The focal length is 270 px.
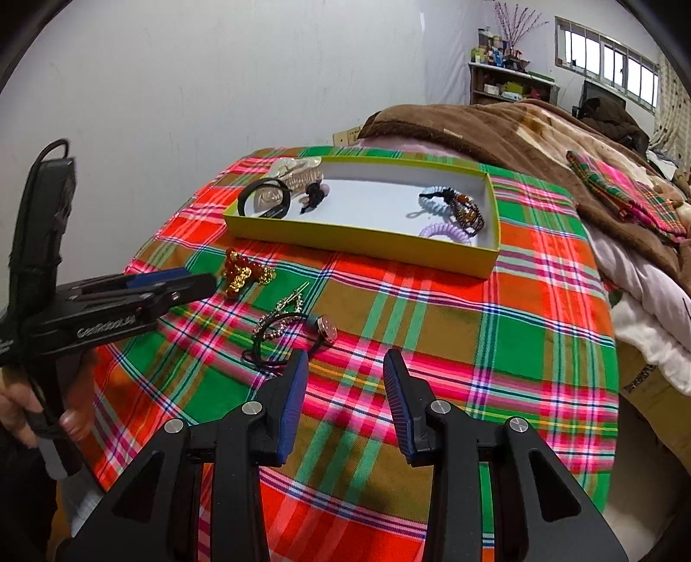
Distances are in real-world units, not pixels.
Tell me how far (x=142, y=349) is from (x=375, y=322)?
0.22 m

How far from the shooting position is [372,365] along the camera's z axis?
0.563 ft

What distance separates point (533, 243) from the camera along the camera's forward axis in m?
0.22

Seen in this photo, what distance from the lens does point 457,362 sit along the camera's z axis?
0.16 m

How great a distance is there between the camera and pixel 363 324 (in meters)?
0.19

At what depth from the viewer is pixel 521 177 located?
311mm

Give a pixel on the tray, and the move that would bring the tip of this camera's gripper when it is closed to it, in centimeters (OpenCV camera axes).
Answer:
(367,242), offset (2.0, -7.7, 9.2)

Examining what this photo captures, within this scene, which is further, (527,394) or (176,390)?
(176,390)

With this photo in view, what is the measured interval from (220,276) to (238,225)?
0.06m

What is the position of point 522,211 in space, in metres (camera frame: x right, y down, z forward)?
(0.218, -0.096, 0.260)

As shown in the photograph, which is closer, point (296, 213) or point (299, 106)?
point (296, 213)

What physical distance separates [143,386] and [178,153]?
864 mm

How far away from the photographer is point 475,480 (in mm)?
46

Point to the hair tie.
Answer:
(285, 337)

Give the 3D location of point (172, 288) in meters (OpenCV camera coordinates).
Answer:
(-0.109, -0.001, 0.144)

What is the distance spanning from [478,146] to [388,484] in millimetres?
510

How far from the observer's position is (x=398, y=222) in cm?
26.2

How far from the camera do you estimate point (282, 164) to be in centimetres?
31.7
